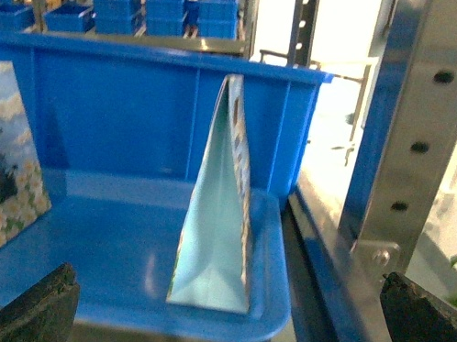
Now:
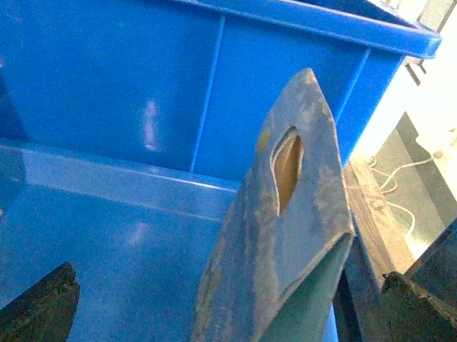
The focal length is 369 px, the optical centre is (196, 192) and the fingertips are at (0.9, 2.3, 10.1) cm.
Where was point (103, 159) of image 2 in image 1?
[125, 175]
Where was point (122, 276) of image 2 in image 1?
[136, 236]
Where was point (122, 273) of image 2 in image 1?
[136, 235]
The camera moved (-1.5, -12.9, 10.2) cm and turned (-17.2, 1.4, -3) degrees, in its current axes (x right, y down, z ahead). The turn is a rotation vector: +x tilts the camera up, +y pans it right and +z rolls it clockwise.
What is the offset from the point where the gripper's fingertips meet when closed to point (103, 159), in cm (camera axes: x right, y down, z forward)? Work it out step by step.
In image 1: (125, 175)
Lens distortion: small
Without the rotation = (125, 175) rotated by (17.2, -1.4, 3) degrees = (115, 54)
Disparity in y = 54 - 159 = -105 px
Pixels from centre = 54 - 192 = -138 px
Depth = (focal length * move down - pixels from centre * move ahead) / disparity = (369 * (-12.9) - (-138) * 10.2) / (-105) = (-4760.1 - (-1407.6)) / (-105) = -3352.5 / (-105) = 31.9 cm
Right of the camera = (x - centre x) * depth / focal length = (103 - 196) * 31.9 / 369 = -8.0 cm
Down from the camera = (y - centre y) * depth / focal length = (159 - 192) * 31.9 / 369 = -2.9 cm
Offset = (right, down, depth) - fingertips = (-8.0, -2.9, 31.9) - (0.9, 2.3, 10.1) = (-8.9, -5.2, 21.8) cm
Between the fingers? no
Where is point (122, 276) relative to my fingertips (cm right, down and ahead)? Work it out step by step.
In image 1: (136, 236)
Lens distortion: small
Without the rotation = (136, 236) rotated by (17.2, -1.4, 3) degrees = (127, 121)
Disparity in y = 121 - 276 = -155 px
Pixels from centre = 121 - 192 = -71 px
Depth = (focal length * move down - pixels from centre * move ahead) / disparity = (369 * (-12.9) - (-71) * 10.2) / (-155) = (-4760.1 - (-724.2)) / (-155) = -4035.9 / (-155) = 26.0 cm
Right of the camera = (x - centre x) * depth / focal length = (122 - 196) * 26.0 / 369 = -5.2 cm
Down from the camera = (y - centre y) * depth / focal length = (276 - 192) * 26.0 / 369 = 5.9 cm
Offset = (right, down, depth) - fingertips = (-5.2, 5.9, 26.0) - (0.9, 2.3, 10.1) = (-6.1, 3.6, 15.9) cm
Between the fingers? no
